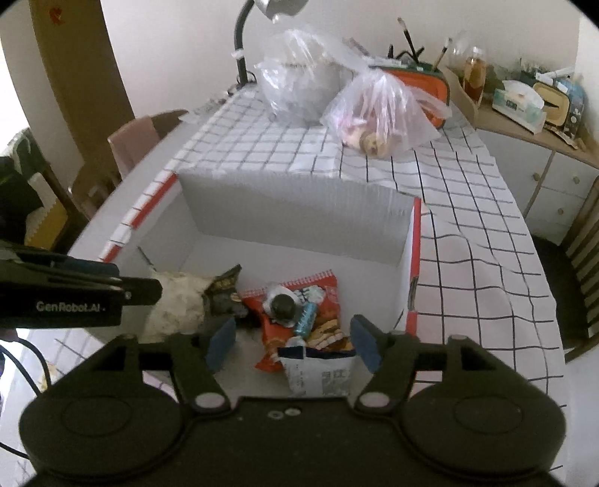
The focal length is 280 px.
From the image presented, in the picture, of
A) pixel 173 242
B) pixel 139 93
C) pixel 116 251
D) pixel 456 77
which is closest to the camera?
pixel 116 251

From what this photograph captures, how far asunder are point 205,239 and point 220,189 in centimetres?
9.3

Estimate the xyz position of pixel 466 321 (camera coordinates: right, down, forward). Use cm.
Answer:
(19.1, 7.3, 26.1)

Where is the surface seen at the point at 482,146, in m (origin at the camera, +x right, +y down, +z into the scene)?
(0.415, -0.240, 0.481)

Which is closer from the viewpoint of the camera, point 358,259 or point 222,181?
point 222,181

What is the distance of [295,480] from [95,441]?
0.129 ft

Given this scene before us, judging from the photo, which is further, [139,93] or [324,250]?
[139,93]

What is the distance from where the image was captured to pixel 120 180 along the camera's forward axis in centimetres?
73.9

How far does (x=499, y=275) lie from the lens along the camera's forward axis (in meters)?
0.282

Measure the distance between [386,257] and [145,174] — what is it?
51.0cm

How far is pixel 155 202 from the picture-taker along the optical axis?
0.927 ft

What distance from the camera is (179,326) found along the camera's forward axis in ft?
0.784

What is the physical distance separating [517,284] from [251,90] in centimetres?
80.0

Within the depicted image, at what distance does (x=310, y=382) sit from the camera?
20.7 centimetres

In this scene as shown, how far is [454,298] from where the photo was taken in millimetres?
281

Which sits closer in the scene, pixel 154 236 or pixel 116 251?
pixel 116 251

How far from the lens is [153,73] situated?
33.49 inches

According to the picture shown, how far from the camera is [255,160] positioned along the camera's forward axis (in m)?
0.499

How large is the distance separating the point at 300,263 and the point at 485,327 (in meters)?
0.234

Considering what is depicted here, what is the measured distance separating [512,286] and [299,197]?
29.1 cm

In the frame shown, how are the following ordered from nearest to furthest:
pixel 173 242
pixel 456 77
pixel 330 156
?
pixel 173 242
pixel 330 156
pixel 456 77

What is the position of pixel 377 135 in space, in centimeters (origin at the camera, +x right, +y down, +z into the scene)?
(14.4, -20.9, 44.1)

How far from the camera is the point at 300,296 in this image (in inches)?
10.84
